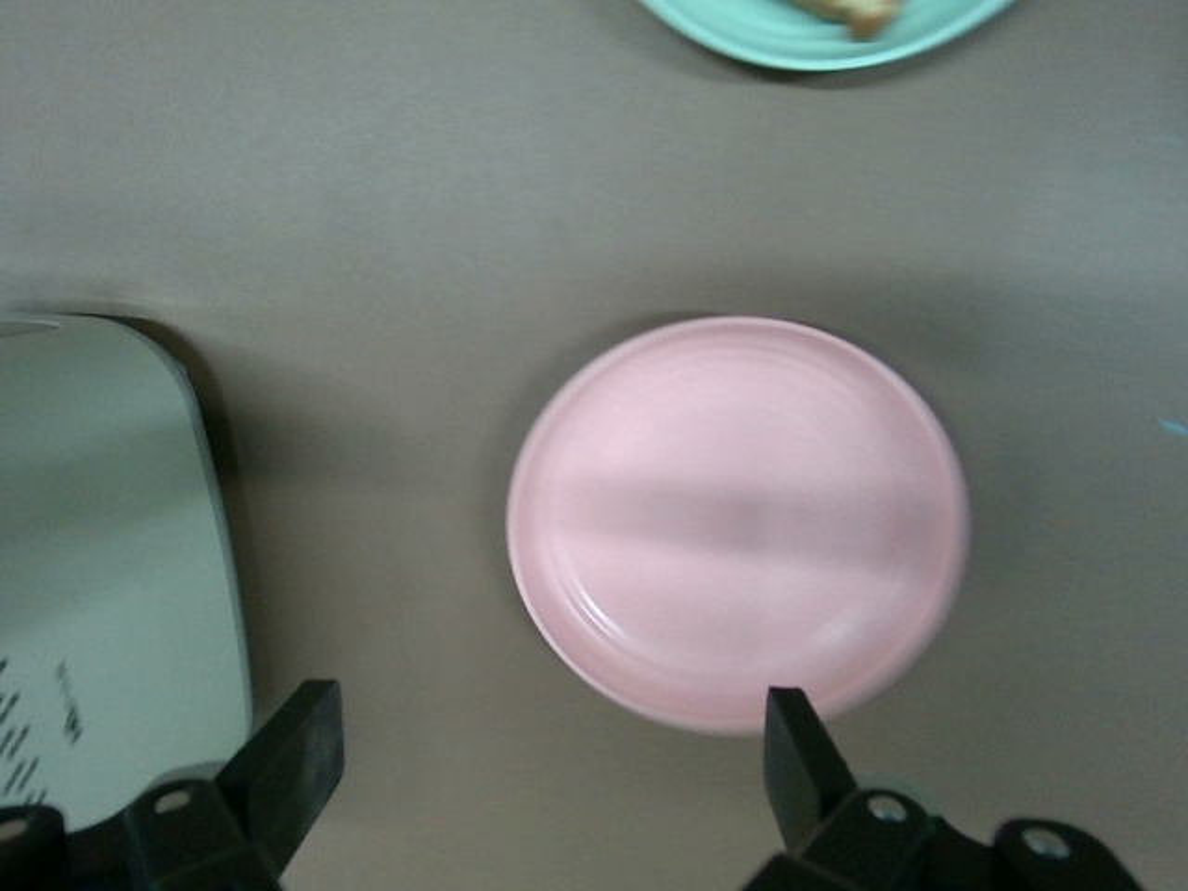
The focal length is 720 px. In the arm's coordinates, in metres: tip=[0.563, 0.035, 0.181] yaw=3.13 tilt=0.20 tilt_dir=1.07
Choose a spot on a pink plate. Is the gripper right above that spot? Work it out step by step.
Pink plate: pixel (737, 520)
Going straight down, the gripper lands at: (612, 489)
Error right in the picture ≈ 0.058 m
Error up in the picture ≈ -0.014 m
Picture right, in the arm's axes = (cos(yaw), sin(yaw)) = (cos(3.13), sin(3.13)) = (-1.000, 0.012)
Picture up, in the arm's axes = (-sin(yaw), cos(yaw)) = (-0.012, -1.000)
Move = error right × picture right + error up × picture up = 0.058 × (-1.000, 0.012) + (-0.014) × (-0.012, -1.000) = (-0.058, 0.015) m
New position = tip + move = (0.563, 0.035) + (-0.058, 0.015) = (0.505, 0.050) m
Distance to move = √((-0.058)² + 0.015²) = 0.060 m
Lined up (within 0.02 m)? 0.060 ≥ 0.02, so no
